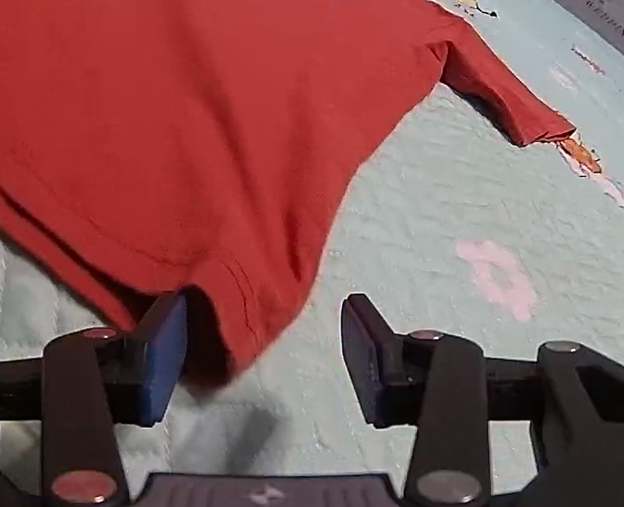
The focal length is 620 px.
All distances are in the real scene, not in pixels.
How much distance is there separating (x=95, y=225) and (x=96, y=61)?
96mm

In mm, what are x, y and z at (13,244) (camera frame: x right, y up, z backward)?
(-90, 1, -172)

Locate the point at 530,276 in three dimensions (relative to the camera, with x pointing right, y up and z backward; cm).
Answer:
(12.1, -1.5, -33.1)

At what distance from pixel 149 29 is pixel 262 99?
0.223ft

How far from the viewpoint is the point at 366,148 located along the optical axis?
0.326 m

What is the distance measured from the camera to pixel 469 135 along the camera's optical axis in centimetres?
42.7

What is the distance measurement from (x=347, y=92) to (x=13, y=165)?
21.4 cm

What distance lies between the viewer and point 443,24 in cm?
59.0

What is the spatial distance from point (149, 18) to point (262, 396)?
0.678 feet

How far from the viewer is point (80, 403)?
0.072m

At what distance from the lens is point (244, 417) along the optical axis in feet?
0.589

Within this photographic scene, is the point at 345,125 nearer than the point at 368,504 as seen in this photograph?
No

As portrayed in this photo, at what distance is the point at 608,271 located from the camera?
1.318 ft

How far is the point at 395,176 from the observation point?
32.8 centimetres

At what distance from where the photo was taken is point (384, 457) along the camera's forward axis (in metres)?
0.197

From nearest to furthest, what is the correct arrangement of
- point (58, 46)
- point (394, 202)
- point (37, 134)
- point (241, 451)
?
point (241, 451)
point (37, 134)
point (58, 46)
point (394, 202)

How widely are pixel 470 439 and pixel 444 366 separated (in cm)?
2.3

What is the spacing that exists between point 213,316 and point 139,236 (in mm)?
39

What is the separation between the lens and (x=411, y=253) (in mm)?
286

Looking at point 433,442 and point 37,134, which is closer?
point 433,442

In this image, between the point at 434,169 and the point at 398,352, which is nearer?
the point at 398,352

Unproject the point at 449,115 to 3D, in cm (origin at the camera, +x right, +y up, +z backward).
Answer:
(10.1, 9.8, -43.7)

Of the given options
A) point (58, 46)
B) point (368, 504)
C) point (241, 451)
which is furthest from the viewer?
point (58, 46)
